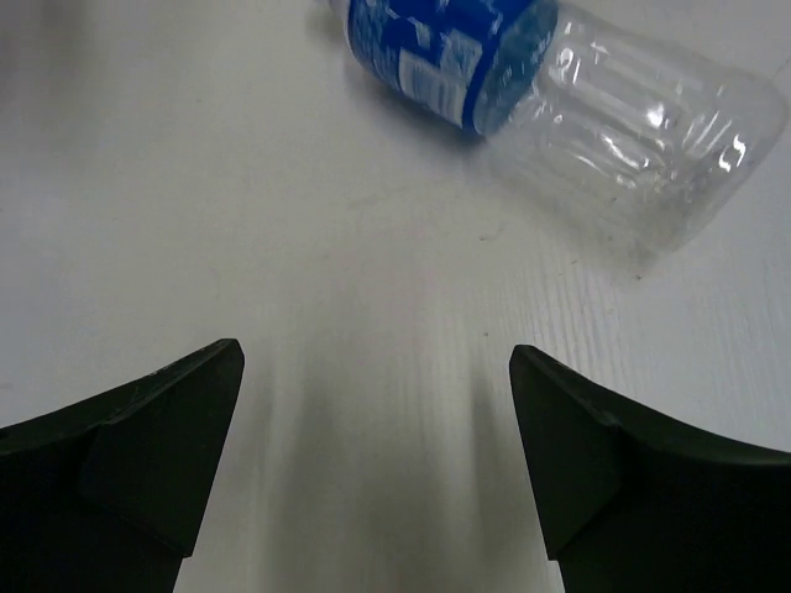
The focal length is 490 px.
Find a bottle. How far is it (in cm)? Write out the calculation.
Position in the image: (611, 122)
Endpoints: (345, 24), (744, 178)
Span in the image = sqrt((744 - 345)^2 + (178 - 24)^2) = 428 px
True span ≈ 17.9 cm
Distance from the camera = focal length * true span / span in the image = 490 * 17.9 / 428 = 20.5 cm
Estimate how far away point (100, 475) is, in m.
0.081
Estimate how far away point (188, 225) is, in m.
0.234
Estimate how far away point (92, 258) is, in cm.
23.8
